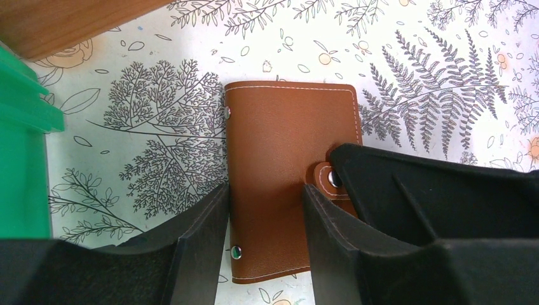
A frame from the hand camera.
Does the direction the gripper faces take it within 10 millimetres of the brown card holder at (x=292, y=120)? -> Nope.
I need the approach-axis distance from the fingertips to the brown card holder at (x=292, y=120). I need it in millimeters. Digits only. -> 30
